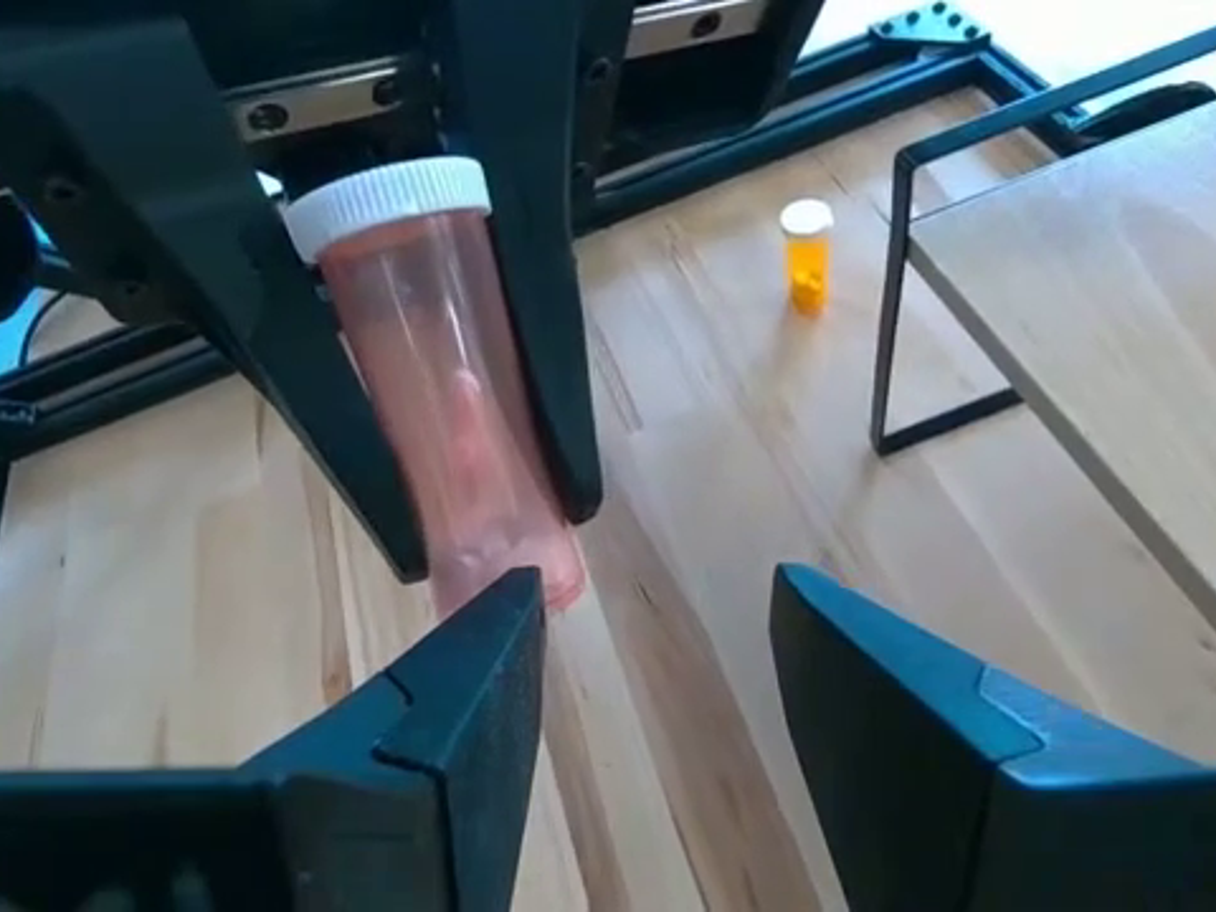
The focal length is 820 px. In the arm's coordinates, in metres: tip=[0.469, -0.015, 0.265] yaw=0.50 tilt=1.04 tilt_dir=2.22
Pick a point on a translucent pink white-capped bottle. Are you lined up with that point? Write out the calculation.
Translucent pink white-capped bottle: at (439, 381)
Where the gripper would land if it went straight down: below the image
Gap right in the image ≈ -0.026 m
Gap up in the image ≈ 0.025 m
Image right, in the arm's axes = (cos(yaw), sin(yaw)) = (cos(0.50), sin(0.50)) = (0.878, 0.479)
Image up, in the arm's axes = (-sin(yaw), cos(yaw)) = (-0.479, 0.878)
Move = gap right × image right + gap up × image up = -0.026 × (0.878, 0.479) + 0.025 × (-0.479, 0.878) = (-0.035, 0.009) m
Goal = tip + move = (0.469, -0.015) + (-0.035, 0.009) = (0.434, -0.006) m
Distance to move = √((-0.035)² + 0.009²) = 0.036 m
Lined up (within 0.02 m)? 0.036 ≥ 0.02, so no
